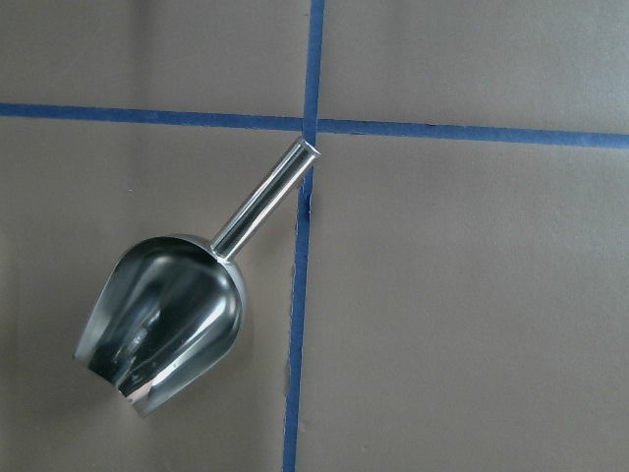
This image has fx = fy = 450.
(1) Estimate the true distance between the steel scoop located at (167,324) and the point at (600,368). Measure in m. Return JSON.
Solution: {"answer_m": 0.320}
(2) From where this photo was taken, how far away is the steel scoop located at (167,324) (m)? Return JSON.
Solution: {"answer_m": 0.319}
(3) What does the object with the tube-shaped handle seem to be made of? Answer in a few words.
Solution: Shiny metal, likely stainless steel
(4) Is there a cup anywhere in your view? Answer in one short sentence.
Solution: No, there is no cup in view.
(5) How far does the point at (147,419) lie from the point of view of this shot (m)? Return JSON.
Solution: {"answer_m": 0.356}
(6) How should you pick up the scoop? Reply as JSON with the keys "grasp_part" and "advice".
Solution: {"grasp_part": "handle", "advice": "Close the gripper across the straight handle and grip firmly, since the smooth surface could slip or rotate."}
